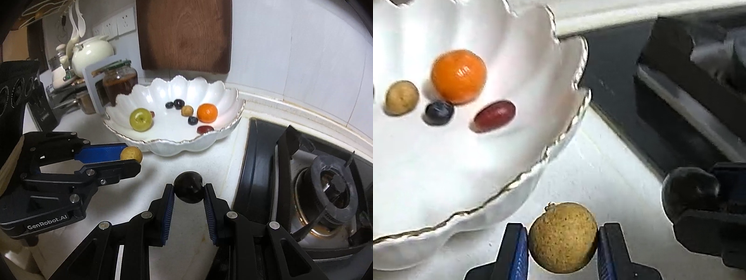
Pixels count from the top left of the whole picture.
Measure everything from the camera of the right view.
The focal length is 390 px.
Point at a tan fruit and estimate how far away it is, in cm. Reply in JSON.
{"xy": [564, 237], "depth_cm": 11.4}
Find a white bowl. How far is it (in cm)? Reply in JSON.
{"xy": [504, 23], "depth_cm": 32.1}
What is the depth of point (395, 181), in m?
0.242
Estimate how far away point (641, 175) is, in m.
0.263
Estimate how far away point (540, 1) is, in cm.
41.8
